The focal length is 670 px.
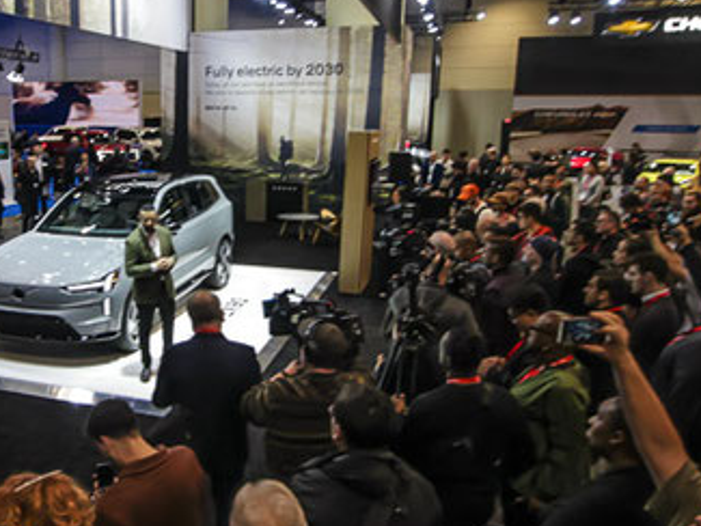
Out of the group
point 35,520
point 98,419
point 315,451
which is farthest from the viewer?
point 315,451

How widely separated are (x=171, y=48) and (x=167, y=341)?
8145 mm

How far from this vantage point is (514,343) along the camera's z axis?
4.88m

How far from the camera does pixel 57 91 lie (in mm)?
24103

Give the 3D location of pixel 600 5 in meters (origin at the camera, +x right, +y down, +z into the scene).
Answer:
(7.02, -7.54, 21.41)

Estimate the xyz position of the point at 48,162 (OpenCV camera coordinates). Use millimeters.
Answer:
(-7009, -2353, 14464)

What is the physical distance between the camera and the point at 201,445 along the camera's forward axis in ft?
9.74

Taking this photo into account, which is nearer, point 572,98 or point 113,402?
point 113,402

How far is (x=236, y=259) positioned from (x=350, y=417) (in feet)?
29.0

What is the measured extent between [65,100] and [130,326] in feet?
70.0

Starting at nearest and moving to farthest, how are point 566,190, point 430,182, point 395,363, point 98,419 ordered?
point 98,419, point 395,363, point 566,190, point 430,182

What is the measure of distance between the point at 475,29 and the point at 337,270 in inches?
592

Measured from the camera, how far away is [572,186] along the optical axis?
39.0ft

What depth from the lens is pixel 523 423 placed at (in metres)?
2.90

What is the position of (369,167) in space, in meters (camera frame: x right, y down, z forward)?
(0.20, -1.29, 9.15)

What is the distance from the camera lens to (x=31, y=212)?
38.9ft

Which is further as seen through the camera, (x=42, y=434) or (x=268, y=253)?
(x=268, y=253)

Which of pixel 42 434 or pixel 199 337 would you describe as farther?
pixel 42 434

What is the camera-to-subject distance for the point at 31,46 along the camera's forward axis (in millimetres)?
23956

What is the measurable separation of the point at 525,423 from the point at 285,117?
11122 millimetres

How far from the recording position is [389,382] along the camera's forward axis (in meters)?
3.88

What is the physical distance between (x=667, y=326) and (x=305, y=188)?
393 inches

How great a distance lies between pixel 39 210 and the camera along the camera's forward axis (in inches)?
530
